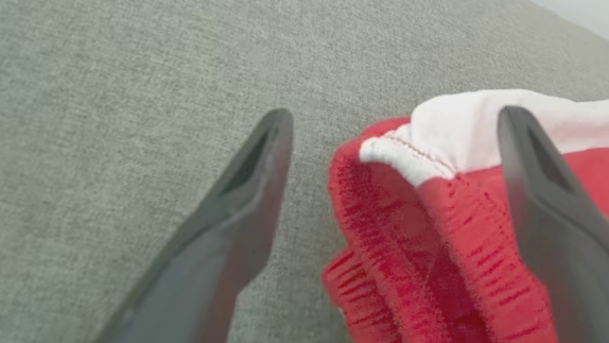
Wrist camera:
Query: Checking: how far is the point at (x=133, y=324) from my camera right now? Round it.
Result: From the lens, the point at (x=133, y=324) is about 7 centimeters away.
Query: Quick one: the point at (x=350, y=26) nearer the lens than the point at (x=119, y=168)?
Result: no
Query: Guess how far the point at (x=346, y=268) is from the lens. Round it.
Result: Looking through the camera, the point at (x=346, y=268) is about 14 centimeters away.
Query: Give me the range from the camera to the point at (x=62, y=184). Round it.
Result: Measured from the camera, the point at (x=62, y=184) is 15 centimeters away.
Query: Which lies at a shorter distance from the camera: the point at (x=183, y=151) or the point at (x=353, y=288)?
Result: Between the point at (x=183, y=151) and the point at (x=353, y=288), the one more in the foreground is the point at (x=353, y=288).
